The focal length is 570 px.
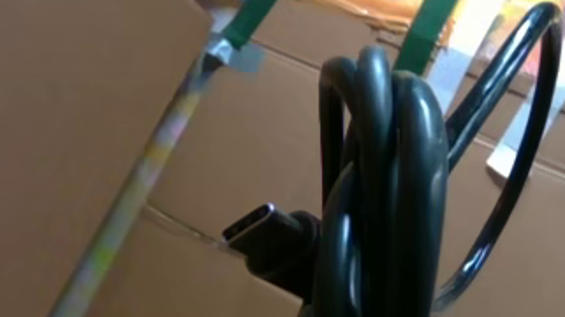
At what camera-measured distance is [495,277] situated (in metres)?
0.746

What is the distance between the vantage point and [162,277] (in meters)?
0.905

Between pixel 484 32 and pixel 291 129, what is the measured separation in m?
0.330

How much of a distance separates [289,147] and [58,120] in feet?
1.044

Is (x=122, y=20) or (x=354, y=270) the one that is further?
(x=122, y=20)

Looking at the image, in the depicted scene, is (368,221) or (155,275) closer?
(368,221)

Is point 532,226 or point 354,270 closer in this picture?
point 354,270

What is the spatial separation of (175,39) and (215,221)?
0.901ft

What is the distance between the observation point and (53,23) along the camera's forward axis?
65.6 centimetres

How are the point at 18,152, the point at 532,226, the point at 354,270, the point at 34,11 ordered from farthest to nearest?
the point at 532,226, the point at 18,152, the point at 34,11, the point at 354,270

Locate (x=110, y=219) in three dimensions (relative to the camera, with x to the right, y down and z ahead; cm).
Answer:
(-25.9, 9.2, 93.3)

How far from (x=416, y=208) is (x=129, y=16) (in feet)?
2.383

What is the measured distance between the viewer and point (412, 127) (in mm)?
76

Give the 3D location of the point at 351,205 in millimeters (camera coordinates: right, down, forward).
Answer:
(10, 7, 81)

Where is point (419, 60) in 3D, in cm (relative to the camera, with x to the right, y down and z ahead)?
(20.9, -14.8, 84.6)

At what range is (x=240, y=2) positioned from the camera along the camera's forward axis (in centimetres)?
96.6

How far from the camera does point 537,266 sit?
2.397 feet

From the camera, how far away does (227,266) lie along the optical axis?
87.5cm

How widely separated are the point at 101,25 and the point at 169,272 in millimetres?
383

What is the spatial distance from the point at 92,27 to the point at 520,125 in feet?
1.876

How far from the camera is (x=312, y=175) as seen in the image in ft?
2.831

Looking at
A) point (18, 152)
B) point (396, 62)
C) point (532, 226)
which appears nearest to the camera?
point (18, 152)

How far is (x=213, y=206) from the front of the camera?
0.904 m
